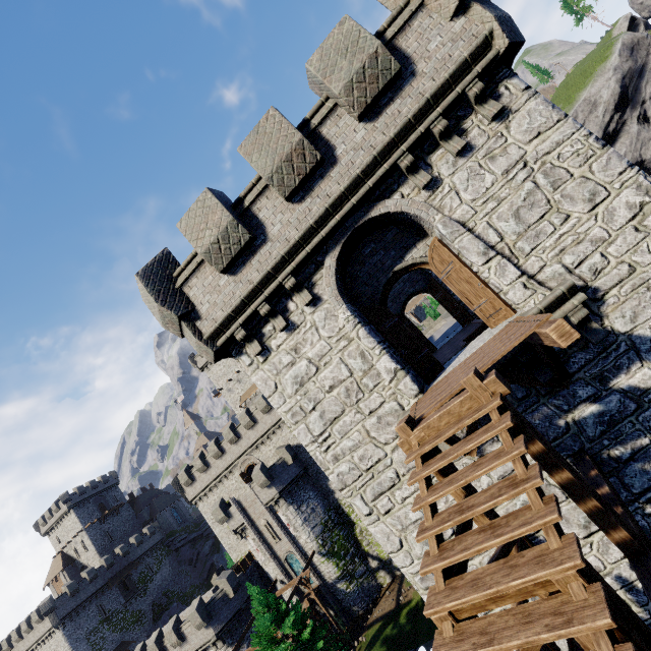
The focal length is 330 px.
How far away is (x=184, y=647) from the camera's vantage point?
3272cm

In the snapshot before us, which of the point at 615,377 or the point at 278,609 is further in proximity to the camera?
the point at 278,609

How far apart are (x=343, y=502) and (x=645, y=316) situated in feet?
117

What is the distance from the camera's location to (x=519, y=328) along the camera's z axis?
19.7ft

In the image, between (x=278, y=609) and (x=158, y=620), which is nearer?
(x=278, y=609)

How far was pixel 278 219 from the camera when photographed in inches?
331

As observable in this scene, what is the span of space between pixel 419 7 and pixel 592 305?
7.58m

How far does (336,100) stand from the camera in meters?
7.78

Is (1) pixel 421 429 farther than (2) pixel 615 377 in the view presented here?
No

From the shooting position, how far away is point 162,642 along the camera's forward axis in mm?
33625

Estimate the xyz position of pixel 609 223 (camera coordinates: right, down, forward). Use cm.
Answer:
(583, -210, 668)

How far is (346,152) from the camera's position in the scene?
7.85m

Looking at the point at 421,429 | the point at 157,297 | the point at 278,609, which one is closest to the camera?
the point at 421,429

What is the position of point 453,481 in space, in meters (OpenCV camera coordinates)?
(1.69, 2.07, 4.32)

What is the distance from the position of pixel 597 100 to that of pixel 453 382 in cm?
6639

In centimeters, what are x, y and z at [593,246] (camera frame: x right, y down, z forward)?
(557, -164, 677)

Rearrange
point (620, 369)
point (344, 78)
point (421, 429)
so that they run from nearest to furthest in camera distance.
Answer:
point (421, 429) → point (620, 369) → point (344, 78)

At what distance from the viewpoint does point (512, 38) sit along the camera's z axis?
6.88 meters

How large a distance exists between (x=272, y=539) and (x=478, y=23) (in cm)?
4137

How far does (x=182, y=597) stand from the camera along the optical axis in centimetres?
6066

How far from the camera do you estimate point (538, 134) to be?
7.06 meters

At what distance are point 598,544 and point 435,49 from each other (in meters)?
11.2

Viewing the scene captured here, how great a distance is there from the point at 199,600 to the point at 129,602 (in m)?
36.1
